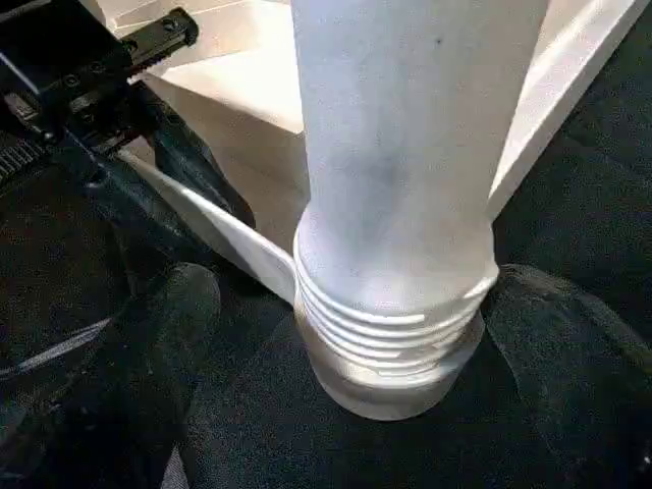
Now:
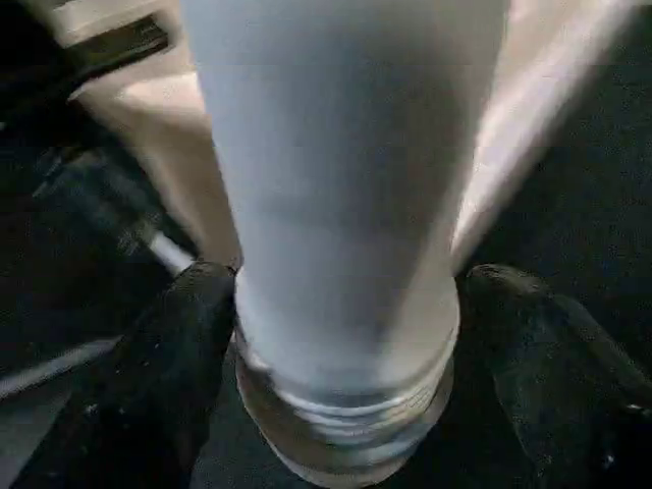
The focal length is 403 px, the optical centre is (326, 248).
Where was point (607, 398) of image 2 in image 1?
on the gripper
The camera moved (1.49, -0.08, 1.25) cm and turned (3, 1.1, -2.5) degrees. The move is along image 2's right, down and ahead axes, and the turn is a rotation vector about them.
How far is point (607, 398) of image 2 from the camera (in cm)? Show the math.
In image 1: it moves with the camera, so can't triangulate
Depth by eye ≈ 5.8 cm
